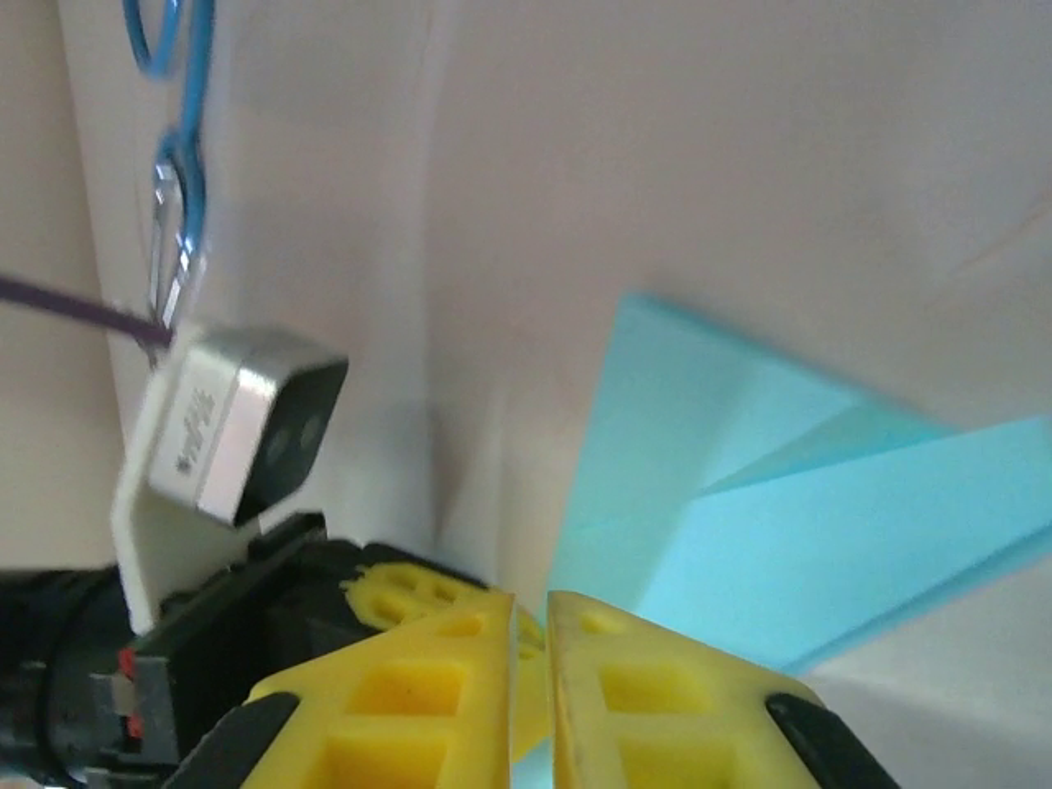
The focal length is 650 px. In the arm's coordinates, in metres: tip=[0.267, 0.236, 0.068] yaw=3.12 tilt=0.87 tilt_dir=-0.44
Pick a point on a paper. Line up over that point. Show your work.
Paper: at (775, 510)
Where the gripper would land: (740, 531)
Gap right in the picture ≈ 0.007 m
Gap up in the picture ≈ 0.006 m
Picture right, in the arm's axes = (cos(yaw), sin(yaw)) = (cos(3.12), sin(3.12)) = (-1.000, 0.022)
Picture up, in the arm's axes = (-sin(yaw), cos(yaw)) = (-0.022, -1.000)
Move = gap right · picture right + gap up · picture up = 0.007 · (-1.000, 0.022) + 0.006 · (-0.022, -1.000) = (-0.007, -0.006) m
Goal = tip + move = (0.267, 0.236) + (-0.007, -0.006) = (0.260, 0.230) m
Length of the move = √((-0.007)² + (-0.006)²) = 0.009 m
Already lined up (within 0.02 m)? 0.009 < 0.02, so yes
